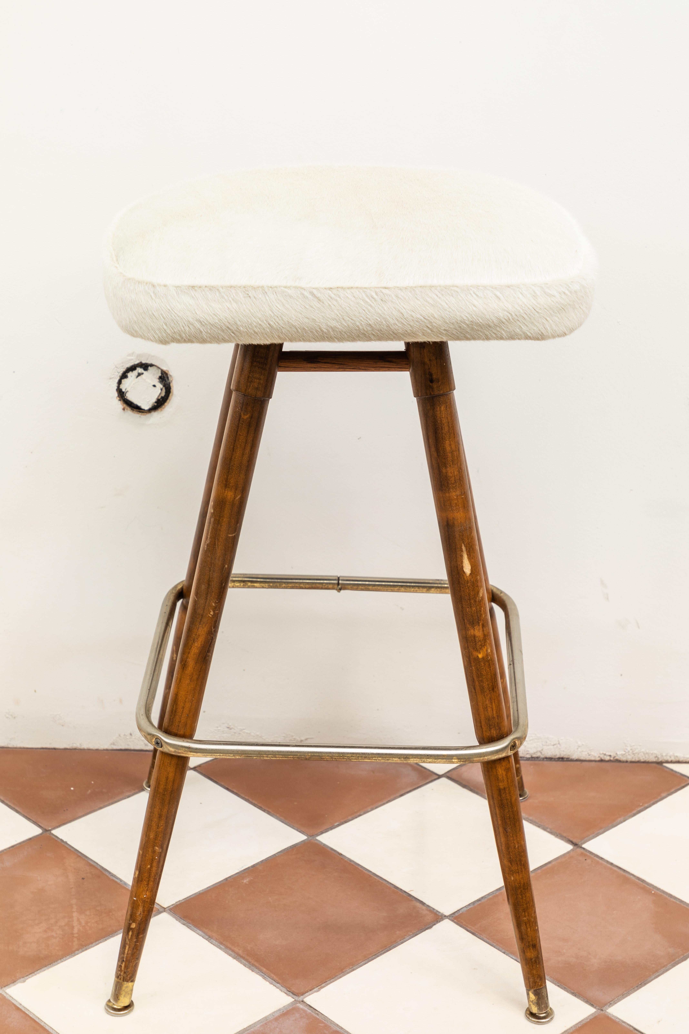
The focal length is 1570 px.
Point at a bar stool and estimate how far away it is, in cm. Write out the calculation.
Position in the image: (335, 297)
Endpoints: (130, 1010), (347, 173)
Apparent size = √((347 - 130)² + (1010 - 173)²) = 865 px
True size ≈ 77.8 cm
Depth = focal length · true size / apparent size = 1570 · 77.8 / 865 = 141.2 cm
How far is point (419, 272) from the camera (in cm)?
132.8
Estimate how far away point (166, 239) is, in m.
1.374
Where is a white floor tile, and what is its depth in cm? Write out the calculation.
Position in the image: (435, 844)
Endpoints: (321, 835), (567, 850)
Apparent size = √((567 - 321)² + (850 - 835)²) = 246 px
True size ≈ 29.9 cm
Depth = focal length · true size / apparent size = 1570 · 29.9 / 246 = 190.8 cm
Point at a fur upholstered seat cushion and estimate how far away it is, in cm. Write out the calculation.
Position in the image: (345, 261)
Endpoints: (105, 261), (593, 256)
Apparent size = √((593 - 105)² + (261 - 256)²) = 488 px
True size ≈ 42.0 cm
Depth = focal length · true size / apparent size = 1570 · 42.0 / 488 = 135.1 cm
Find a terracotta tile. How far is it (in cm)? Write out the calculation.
Position in the image: (305, 915)
Endpoints: (175, 911), (435, 917)
Apparent size = √((435 - 175)² + (917 - 911)²) = 260 px
True size ≈ 29.4 cm
Depth = focal length · true size / apparent size = 1570 · 29.4 / 260 = 177.5 cm
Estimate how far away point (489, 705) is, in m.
1.549
